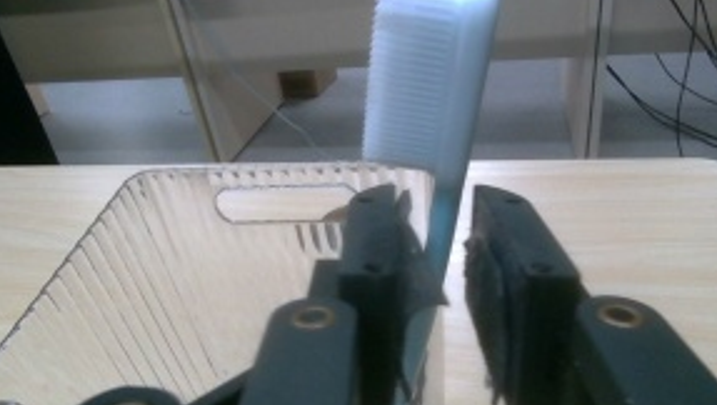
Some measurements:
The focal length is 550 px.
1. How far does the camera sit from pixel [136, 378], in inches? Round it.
7 in.
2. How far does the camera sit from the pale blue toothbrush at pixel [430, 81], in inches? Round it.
3 in.
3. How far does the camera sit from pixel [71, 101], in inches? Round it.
106 in.
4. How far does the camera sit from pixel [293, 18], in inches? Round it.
60 in.
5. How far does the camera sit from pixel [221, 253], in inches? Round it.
8 in.
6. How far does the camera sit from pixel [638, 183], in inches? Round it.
14 in.
